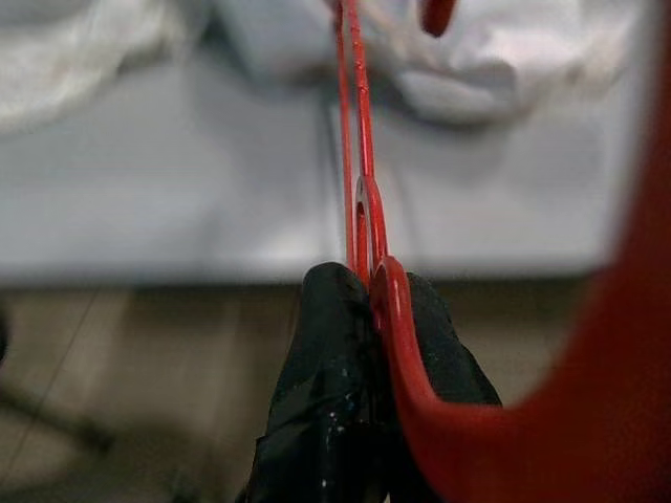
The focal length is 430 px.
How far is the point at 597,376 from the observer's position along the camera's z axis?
76mm

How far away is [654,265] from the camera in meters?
0.091

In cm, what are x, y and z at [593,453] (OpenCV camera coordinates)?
(3.6, 2.9, 5.9)

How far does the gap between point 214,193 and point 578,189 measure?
0.545 feet

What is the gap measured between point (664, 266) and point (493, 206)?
9.6 centimetres

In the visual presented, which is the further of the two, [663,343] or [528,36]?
[528,36]

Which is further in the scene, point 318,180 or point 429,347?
point 318,180

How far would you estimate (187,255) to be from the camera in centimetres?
18.7

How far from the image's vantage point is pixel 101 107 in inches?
10.80

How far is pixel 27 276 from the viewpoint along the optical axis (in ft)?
0.640

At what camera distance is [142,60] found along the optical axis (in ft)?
0.996

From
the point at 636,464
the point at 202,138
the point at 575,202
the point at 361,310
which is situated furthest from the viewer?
the point at 202,138

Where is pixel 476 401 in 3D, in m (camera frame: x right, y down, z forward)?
(0.022, 0.024, 0.066)

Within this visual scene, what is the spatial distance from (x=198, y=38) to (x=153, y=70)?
0.044 meters

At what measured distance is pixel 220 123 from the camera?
0.792 feet

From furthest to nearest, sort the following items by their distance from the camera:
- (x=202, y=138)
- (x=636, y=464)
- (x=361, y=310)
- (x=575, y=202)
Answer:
(x=202, y=138), (x=575, y=202), (x=361, y=310), (x=636, y=464)

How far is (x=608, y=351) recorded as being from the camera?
0.267ft

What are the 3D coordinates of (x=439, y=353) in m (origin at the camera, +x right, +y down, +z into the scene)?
(0.017, 0.017, 0.069)

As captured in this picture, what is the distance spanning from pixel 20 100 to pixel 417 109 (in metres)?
0.263

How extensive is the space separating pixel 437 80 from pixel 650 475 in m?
0.221

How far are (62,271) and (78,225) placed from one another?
0.027 m

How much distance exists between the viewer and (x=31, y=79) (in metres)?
0.293

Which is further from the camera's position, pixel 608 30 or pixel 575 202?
pixel 608 30
